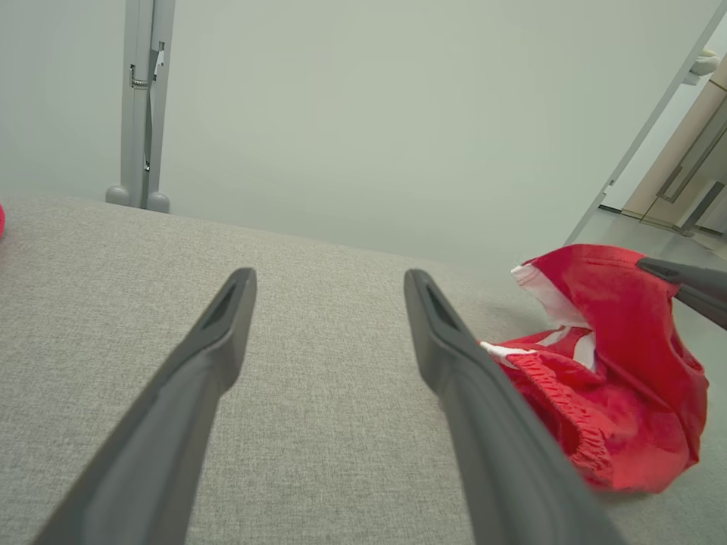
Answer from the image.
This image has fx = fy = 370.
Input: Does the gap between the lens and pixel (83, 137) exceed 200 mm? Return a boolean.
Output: true
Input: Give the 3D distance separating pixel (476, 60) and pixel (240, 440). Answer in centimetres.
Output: 69.3 cm
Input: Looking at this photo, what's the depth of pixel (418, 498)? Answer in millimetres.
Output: 206 mm
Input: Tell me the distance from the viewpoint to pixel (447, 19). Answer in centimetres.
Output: 59.7 cm
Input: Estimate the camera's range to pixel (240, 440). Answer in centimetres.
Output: 19.1 cm
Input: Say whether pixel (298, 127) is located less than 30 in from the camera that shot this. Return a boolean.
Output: true
